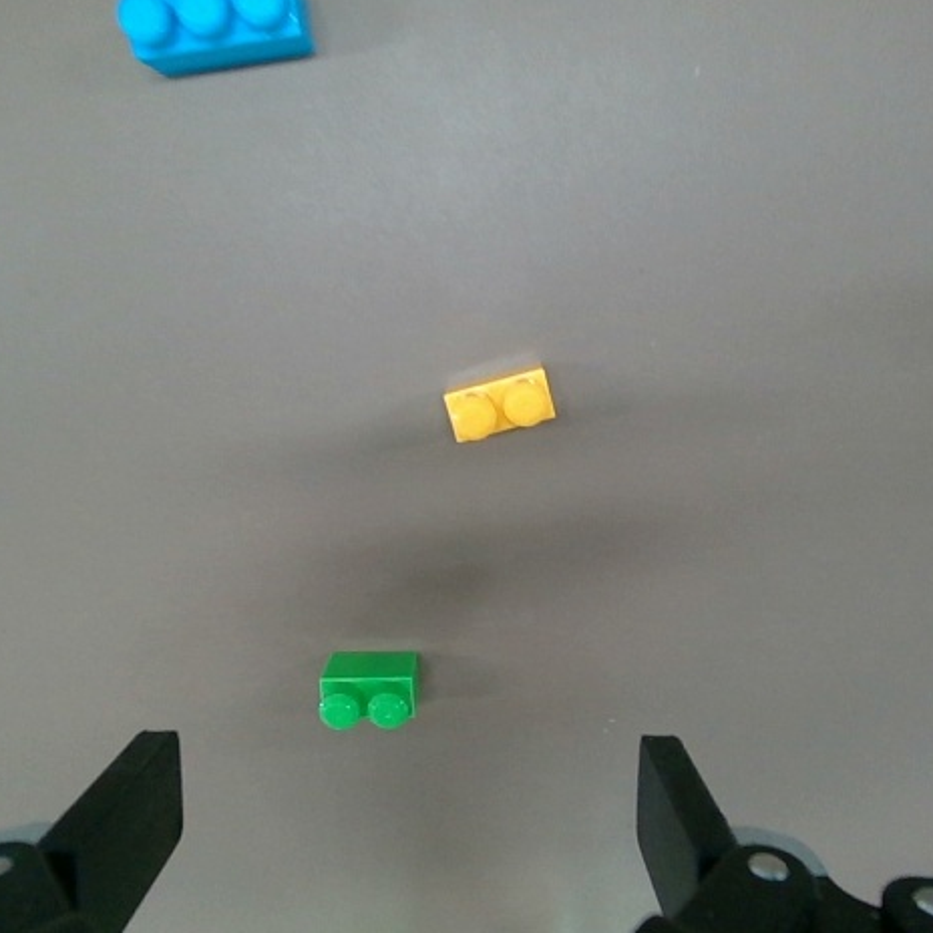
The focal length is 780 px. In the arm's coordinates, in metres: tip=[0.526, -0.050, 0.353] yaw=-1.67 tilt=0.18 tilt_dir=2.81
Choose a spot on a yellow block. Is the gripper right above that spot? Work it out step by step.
Yellow block: pixel (511, 401)
Spot straight below the gripper: (466, 428)
Offset right in the picture ≈ 0.027 m
Offset up in the picture ≈ 0.015 m
Picture right, in the arm's axes = (cos(yaw), sin(yaw)) = (cos(-1.67), sin(-1.67)) = (-0.099, -0.995)
Picture up, in the arm's axes = (-sin(yaw), cos(yaw)) = (0.995, -0.099)
Move = offset right × picture right + offset up × picture up = 0.027 × (-0.099, -0.995) + 0.015 × (0.995, -0.099) = (0.012, -0.028) m
New position = tip + move = (0.526, -0.050) + (0.012, -0.028) = (0.538, -0.078) m
Length of the move = √(0.012² + (-0.028)²) = 0.030 m
Lined up (within 0.02 m)? 0.030 ≥ 0.02, so no
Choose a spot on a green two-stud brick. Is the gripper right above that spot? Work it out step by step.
Green two-stud brick: pixel (364, 682)
Spot straight below the gripper: (466, 428)
Offset right in the picture ≈ -0.071 m
Offset up in the picture ≈ -0.174 m
Picture right, in the arm's axes = (cos(yaw), sin(yaw)) = (cos(-1.67), sin(-1.67)) = (-0.099, -0.995)
Picture up, in the arm's axes = (-sin(yaw), cos(yaw)) = (0.995, -0.099)
Move = offset right × picture right + offset up × picture up = -0.071 × (-0.099, -0.995) + (-0.174) × (0.995, -0.099) = (-0.166, 0.088) m
New position = tip + move = (0.526, -0.050) + (-0.166, 0.088) = (0.360, 0.038) m
Length of the move = √((-0.166)² + 0.088²) = 0.188 m
Lined up (within 0.02 m)? 0.188 ≥ 0.02, so no
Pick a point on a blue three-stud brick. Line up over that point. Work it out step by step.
Blue three-stud brick: pixel (204, 27)
Spot straight below the gripper: (466, 428)
Offset right in the picture ≈ -0.134 m
Offset up in the picture ≈ 0.220 m
Picture right, in the arm's axes = (cos(yaw), sin(yaw)) = (cos(-1.67), sin(-1.67)) = (-0.099, -0.995)
Picture up, in the arm's axes = (-sin(yaw), cos(yaw)) = (0.995, -0.099)
Move = offset right × picture right + offset up × picture up = -0.134 × (-0.099, -0.995) + 0.220 × (0.995, -0.099) = (0.232, 0.112) m
New position = tip + move = (0.526, -0.050) + (0.232, 0.112) = (0.758, 0.062) m
Length of the move = √(0.232² + 0.112²) = 0.258 m
Lined up before the move (within 0.02 m)? 0.258 ≥ 0.02, so no
